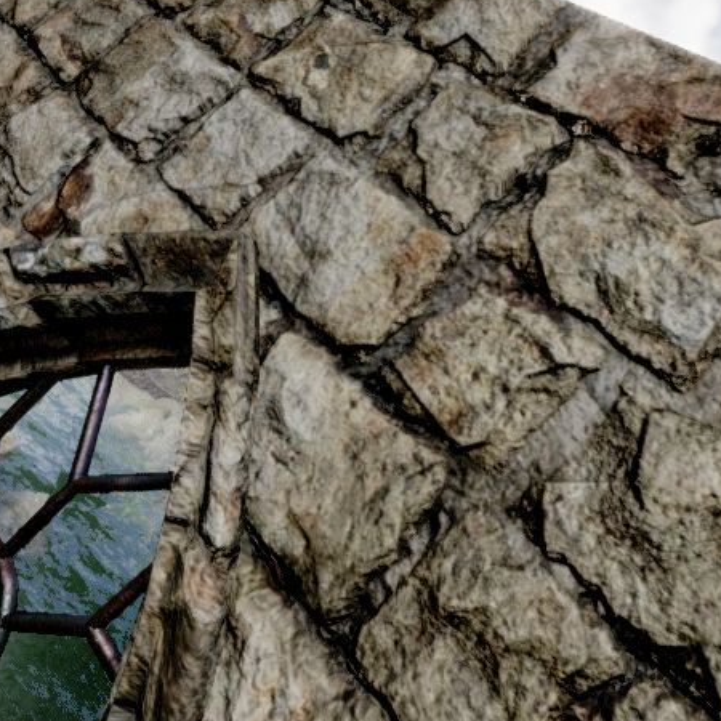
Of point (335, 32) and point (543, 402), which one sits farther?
point (335, 32)

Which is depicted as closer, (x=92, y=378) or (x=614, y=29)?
(x=614, y=29)

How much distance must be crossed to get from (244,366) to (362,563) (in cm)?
50

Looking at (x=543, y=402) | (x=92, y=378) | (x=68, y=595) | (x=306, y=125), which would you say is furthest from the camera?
(x=92, y=378)

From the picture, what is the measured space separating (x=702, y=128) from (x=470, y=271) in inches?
25.5

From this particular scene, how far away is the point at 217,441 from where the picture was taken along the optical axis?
119 centimetres

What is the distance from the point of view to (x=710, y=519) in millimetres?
952

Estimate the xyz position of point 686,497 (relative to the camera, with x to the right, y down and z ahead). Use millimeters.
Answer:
(614, 253, 970)

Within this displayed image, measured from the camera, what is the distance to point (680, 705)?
2.96 ft

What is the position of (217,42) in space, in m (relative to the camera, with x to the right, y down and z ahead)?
(-0.48, -1.08, 1.65)

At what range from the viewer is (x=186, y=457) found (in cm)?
124

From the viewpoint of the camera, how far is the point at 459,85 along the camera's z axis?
1352 mm

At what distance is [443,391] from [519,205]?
0.50 meters

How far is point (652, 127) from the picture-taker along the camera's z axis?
1.17 m

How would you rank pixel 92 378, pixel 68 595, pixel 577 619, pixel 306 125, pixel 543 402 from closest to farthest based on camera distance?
pixel 577 619
pixel 543 402
pixel 306 125
pixel 68 595
pixel 92 378

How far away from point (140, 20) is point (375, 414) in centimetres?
171

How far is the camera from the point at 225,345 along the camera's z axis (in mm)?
1255

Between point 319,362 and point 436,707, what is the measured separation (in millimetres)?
712

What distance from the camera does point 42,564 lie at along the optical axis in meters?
20.0

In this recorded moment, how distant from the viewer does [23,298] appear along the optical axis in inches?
59.9

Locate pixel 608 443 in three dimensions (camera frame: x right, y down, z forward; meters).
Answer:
(0.50, 0.16, 1.03)

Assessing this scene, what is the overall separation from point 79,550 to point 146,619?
24.6 metres

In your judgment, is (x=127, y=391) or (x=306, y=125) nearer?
(x=306, y=125)
